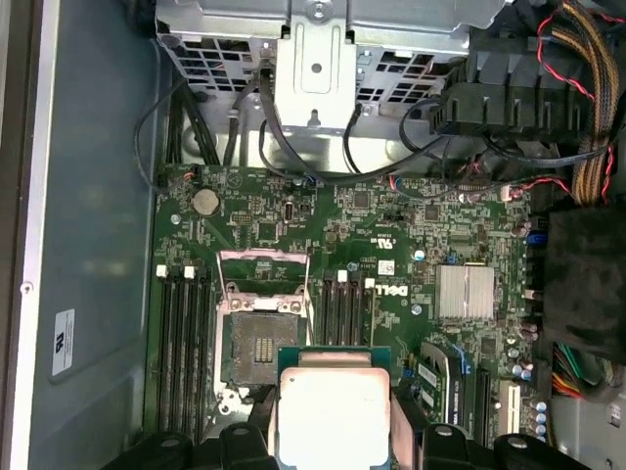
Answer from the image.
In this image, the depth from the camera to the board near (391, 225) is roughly 31 cm.
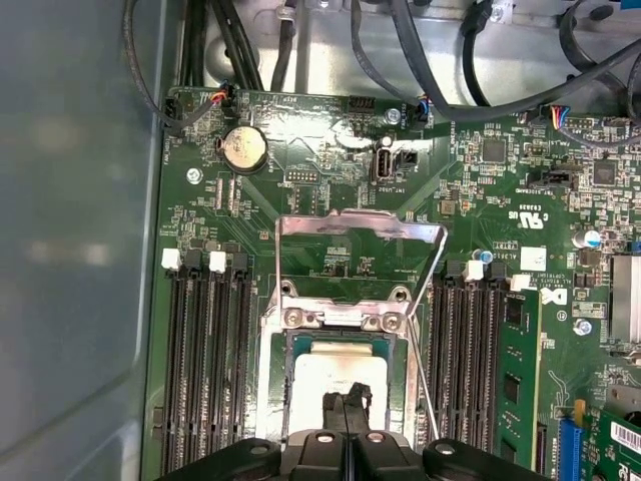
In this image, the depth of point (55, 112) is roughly 11 cm.
